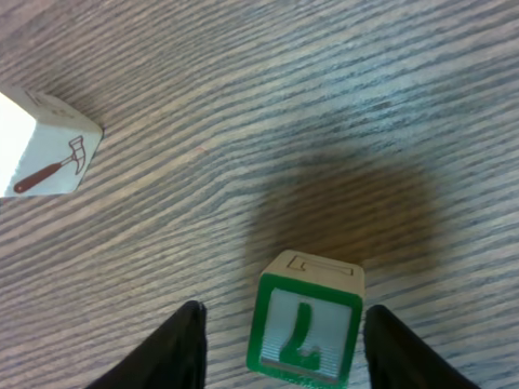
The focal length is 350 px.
In the camera's view, which way would the teal-faced cube located at (308, 309) need to slide to line up with the small cube located at (24, 138): left or right?
Answer:
left
For an arm entering from the left edge of the camera's view, which of the teal-faced cube located at (308, 309) or the small cube located at (24, 138) is first in line?
Answer:
the small cube
